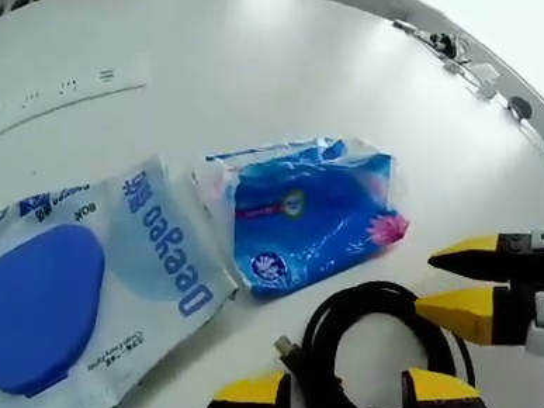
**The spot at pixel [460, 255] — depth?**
About 14.9 centimetres.

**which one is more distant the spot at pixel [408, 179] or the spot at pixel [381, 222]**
The spot at pixel [408, 179].

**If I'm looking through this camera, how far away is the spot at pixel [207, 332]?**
About 13.5 centimetres.

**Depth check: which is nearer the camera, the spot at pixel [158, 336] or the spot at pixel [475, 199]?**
The spot at pixel [158, 336].

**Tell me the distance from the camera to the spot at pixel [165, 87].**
About 25.4 centimetres.

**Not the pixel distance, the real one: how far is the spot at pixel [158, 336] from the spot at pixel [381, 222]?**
About 16.2 centimetres.

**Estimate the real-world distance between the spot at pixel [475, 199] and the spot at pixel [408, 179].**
About 11.2 centimetres.

